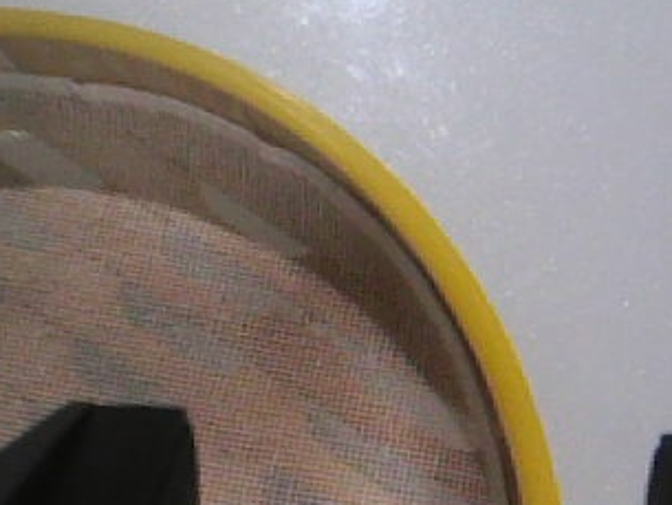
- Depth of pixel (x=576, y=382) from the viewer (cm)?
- 25.7 centimeters
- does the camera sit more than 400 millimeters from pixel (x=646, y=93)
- nope
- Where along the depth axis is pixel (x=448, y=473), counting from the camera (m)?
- 0.245 meters
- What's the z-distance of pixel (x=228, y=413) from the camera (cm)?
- 25.1 centimeters
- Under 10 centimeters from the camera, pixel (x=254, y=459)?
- nope
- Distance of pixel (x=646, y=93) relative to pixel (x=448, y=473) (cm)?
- 11.0 centimeters
